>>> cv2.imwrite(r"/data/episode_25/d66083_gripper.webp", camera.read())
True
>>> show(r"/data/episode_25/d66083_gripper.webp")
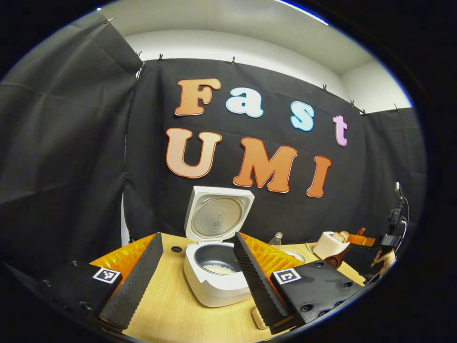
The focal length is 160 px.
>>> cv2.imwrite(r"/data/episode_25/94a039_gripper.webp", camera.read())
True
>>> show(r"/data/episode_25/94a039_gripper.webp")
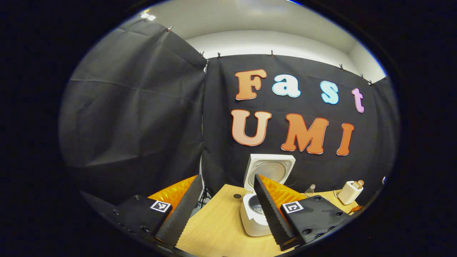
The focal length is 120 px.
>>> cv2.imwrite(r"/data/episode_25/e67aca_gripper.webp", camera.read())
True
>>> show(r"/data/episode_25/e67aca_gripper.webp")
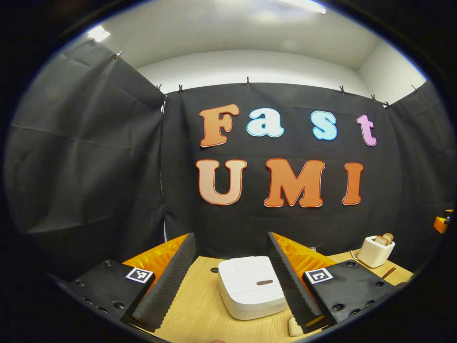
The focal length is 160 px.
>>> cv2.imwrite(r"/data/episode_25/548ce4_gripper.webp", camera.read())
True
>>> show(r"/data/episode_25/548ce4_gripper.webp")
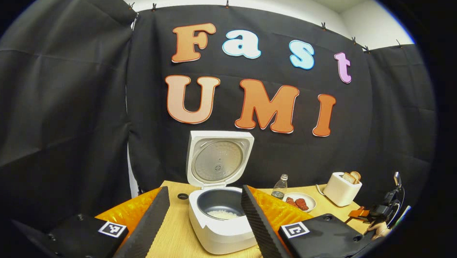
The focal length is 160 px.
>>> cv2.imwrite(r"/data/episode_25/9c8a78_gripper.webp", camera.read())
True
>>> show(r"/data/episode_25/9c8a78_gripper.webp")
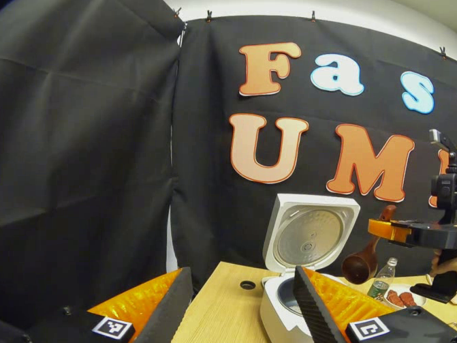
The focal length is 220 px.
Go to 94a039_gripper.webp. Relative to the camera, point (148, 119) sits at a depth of 55.4 cm.
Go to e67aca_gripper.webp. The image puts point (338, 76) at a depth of 92.8 cm.
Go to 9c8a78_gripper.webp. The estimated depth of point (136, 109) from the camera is 76.1 cm.
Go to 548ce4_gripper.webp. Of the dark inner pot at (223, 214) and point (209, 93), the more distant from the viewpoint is point (209, 93).
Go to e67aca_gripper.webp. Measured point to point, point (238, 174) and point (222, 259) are 64.1 cm apart.
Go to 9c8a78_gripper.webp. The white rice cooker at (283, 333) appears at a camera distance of 32.7 cm.
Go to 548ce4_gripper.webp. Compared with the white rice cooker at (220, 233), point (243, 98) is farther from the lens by 53.9 cm.
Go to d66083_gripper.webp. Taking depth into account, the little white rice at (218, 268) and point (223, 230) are 21.9 cm apart.
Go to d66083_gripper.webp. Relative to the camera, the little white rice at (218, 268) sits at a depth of 56.9 cm.
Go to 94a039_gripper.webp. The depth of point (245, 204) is 43.5 cm.
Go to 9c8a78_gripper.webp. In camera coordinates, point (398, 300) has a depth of 46.7 cm.
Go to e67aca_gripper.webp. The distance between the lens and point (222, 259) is 84.5 cm.
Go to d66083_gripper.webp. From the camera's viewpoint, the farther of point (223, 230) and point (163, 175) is point (163, 175).
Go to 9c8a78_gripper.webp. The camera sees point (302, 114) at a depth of 83.3 cm.
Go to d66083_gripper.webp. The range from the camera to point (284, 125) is 88.5 cm.
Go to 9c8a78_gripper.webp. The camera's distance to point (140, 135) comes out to 81.4 cm.
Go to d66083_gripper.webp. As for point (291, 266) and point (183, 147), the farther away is point (183, 147).
